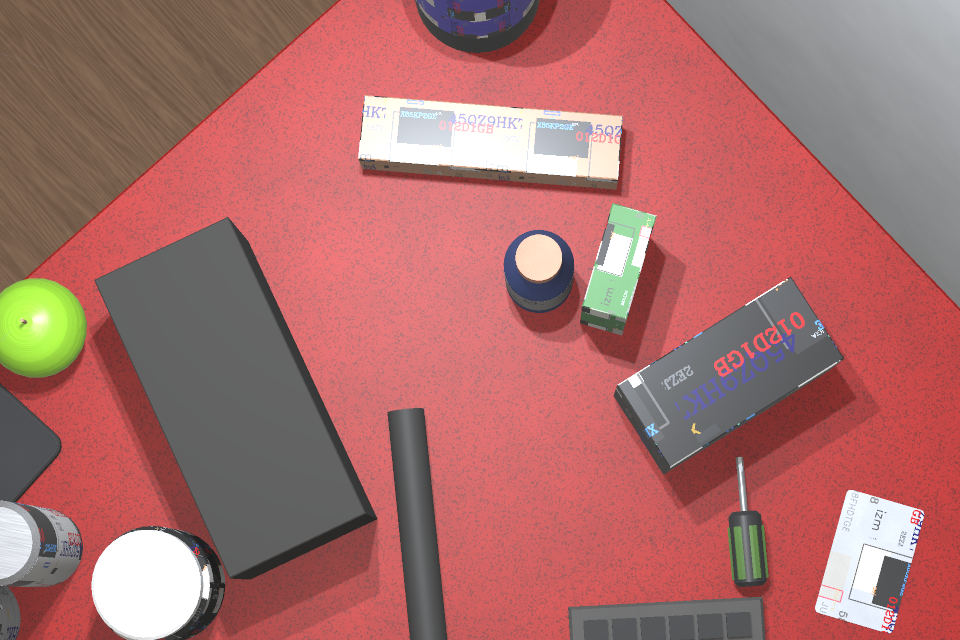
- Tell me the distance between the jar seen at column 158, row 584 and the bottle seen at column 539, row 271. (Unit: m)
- 0.3 m
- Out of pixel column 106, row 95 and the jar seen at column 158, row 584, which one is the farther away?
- Pixel column 106, row 95
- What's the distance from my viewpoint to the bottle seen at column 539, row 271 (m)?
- 1.4 m
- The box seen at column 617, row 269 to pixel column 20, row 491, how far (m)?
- 0.4 m
